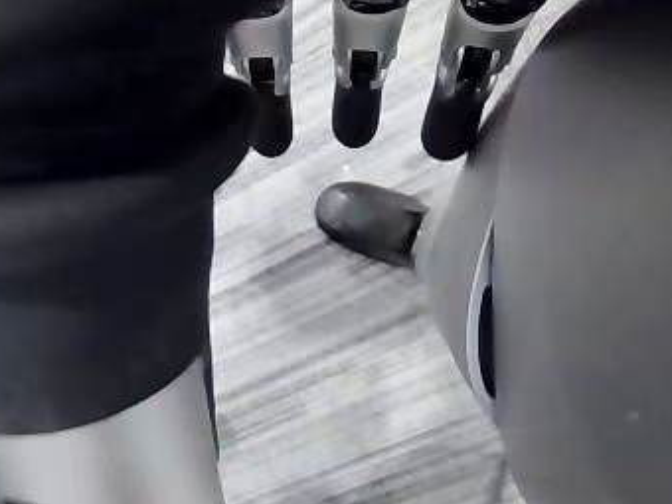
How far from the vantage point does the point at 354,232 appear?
1.947ft

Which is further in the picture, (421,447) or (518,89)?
(421,447)

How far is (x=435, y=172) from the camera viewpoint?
59.5 centimetres

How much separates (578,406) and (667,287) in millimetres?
25

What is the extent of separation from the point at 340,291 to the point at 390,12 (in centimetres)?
49.0

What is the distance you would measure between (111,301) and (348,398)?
59.4 centimetres

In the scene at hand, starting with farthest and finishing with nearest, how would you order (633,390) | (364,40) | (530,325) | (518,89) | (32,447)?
1. (364,40)
2. (518,89)
3. (530,325)
4. (633,390)
5. (32,447)

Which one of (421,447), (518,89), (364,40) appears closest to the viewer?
(518,89)

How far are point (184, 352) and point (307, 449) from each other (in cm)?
61.2

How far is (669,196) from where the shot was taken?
3.84 inches

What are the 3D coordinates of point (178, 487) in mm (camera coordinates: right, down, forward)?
(-21, 31, 81)

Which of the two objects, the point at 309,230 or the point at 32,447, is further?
the point at 309,230

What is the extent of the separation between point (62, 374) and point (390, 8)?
4.67 inches

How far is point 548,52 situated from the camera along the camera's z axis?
0.12 meters

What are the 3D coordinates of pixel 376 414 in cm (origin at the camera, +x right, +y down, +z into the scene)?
(4.1, 16.5, 63.1)

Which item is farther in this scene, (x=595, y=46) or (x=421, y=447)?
(x=421, y=447)

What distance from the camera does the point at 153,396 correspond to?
7.3 cm

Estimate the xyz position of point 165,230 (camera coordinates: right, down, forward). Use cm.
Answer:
(-1.8, -0.2, 6.1)

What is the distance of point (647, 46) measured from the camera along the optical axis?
0.09 metres

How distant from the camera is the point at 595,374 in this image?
0.325 ft

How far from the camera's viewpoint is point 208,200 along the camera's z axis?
0.07 m

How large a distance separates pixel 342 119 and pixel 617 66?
116 millimetres

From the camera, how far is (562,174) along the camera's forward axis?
10.9 centimetres
